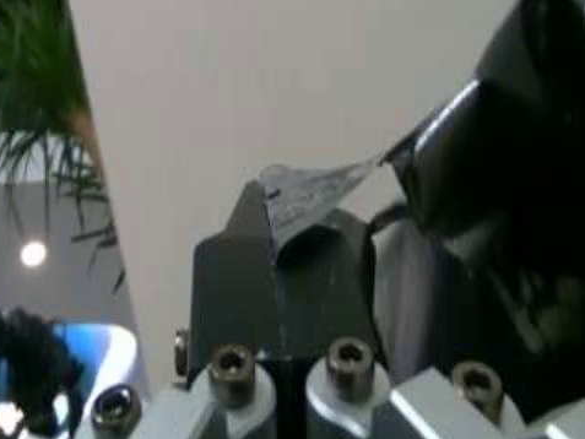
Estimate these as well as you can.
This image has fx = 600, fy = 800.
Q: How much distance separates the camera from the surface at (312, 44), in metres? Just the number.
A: 0.389
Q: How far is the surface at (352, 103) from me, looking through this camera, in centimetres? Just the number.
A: 36.0
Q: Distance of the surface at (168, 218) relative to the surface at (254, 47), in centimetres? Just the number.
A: 23.0
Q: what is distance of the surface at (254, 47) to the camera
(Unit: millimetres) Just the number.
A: 452
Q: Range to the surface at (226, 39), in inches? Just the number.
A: 19.2
